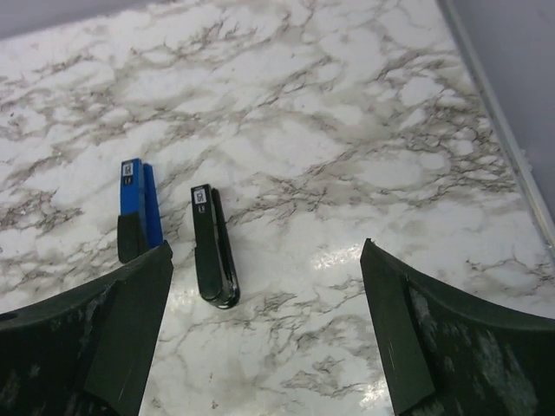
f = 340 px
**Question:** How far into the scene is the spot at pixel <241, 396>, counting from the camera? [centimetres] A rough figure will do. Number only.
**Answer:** 38

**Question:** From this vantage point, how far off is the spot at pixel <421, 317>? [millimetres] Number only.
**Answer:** 88

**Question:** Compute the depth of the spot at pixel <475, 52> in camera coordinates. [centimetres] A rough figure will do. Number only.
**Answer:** 48

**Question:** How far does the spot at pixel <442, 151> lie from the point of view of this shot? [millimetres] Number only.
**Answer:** 434

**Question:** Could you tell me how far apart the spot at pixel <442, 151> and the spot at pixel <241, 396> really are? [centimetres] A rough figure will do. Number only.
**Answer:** 39

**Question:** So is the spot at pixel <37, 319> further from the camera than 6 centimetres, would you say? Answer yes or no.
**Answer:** Yes

